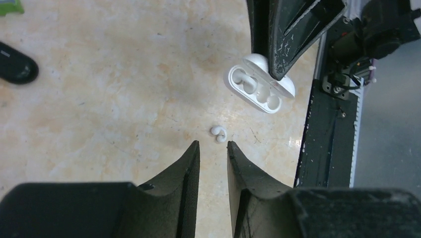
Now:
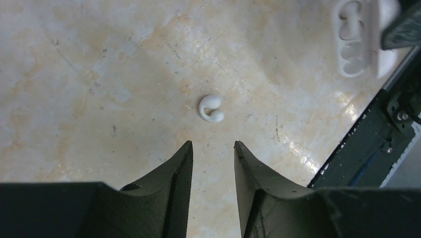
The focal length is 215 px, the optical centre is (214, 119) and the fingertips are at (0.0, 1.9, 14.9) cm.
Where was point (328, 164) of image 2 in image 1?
[305, 143]
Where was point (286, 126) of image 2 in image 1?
[260, 131]
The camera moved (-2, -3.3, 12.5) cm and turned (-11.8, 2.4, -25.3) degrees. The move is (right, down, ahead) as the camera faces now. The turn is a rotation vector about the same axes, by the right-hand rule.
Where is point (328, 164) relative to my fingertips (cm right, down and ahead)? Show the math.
Same point in image 1: (305, 143)
Lens distortion: small
Corrected for the turn = (305, 143) rotated by (11.8, -2.4, 25.3) degrees = (284, 133)
Shift in x = 284 - 328 = -44 px
Pixels from centre = 284 - 214 = 70 px
Depth = (focal length * move right - pixels from centre * move ahead) / shift = (215 * (-2) - 70 * 12.5) / (-44) = (-430 - 875) / (-44) = -1305 / (-44) = 29.7 cm
Right of the camera: about 16.0 cm
Down from the camera: about 6.4 cm
Offset = (right, down, depth) - fingertips = (16.0, 6.4, 29.7) - (0.0, 1.9, 14.9) = (16.0, 4.5, 14.8) cm
If I closed now, would that point be between the fingertips? no
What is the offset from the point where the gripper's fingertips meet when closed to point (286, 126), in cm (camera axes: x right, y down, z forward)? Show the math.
Same point in image 1: (260, 131)
Lens distortion: small
Corrected for the turn = (260, 131) rotated by (11.8, -2.4, 25.3) degrees = (251, 105)
Shift in x = 251 - 286 = -35 px
Pixels from centre = 251 - 214 = 37 px
Depth = (focal length * move right - pixels from centre * move ahead) / shift = (215 * (-2) - 37 * 12.5) / (-35) = (-430 - 462.5) / (-35) = -892.5 / (-35) = 25.5 cm
Right of the camera = (x - centre x) * depth / focal length = (286 - 214) * 25.5 / 215 = 8.5 cm
Down from the camera = (y - centre y) * depth / focal length = (126 - 119) * 25.5 / 215 = 0.8 cm
Offset = (right, down, depth) - fingertips = (8.5, 0.8, 25.5) - (0.0, 1.9, 14.9) = (8.5, -1.1, 10.6) cm
If I closed now, would that point be between the fingertips? no
